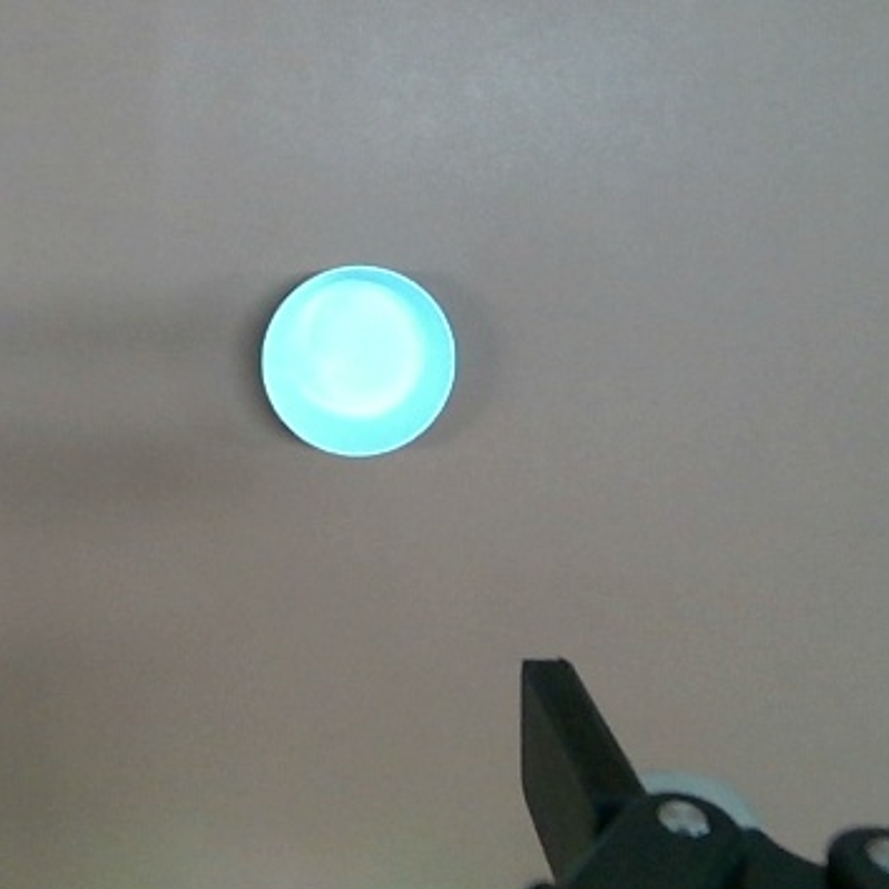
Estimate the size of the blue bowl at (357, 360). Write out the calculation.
True span ~ 12.3 cm
Edges: (259, 362), (455, 362)
Apparent span = 455 - 259 = 196 px
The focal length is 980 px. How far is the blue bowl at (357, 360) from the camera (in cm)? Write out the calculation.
Depth = focal length * true span / apparent span = 980 * 12.3 / 196 = 61.5 cm
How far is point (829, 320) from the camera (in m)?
0.633
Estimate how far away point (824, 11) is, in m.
0.603
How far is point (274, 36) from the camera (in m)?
0.608
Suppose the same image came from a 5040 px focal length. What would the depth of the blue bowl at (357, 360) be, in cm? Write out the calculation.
Depth = focal length * true span / apparent span = 5040 * 12.3 / 196 = 316.3 cm
